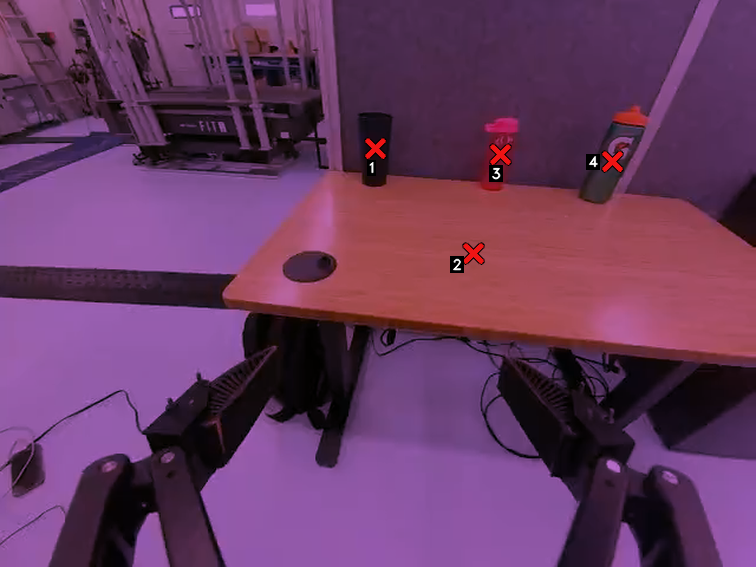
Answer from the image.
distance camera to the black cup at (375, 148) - 70.2 cm.
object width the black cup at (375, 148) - 7.5 cm.
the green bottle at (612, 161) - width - 7.2 cm.
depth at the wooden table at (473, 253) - 54.9 cm.
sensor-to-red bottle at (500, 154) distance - 72.0 cm.
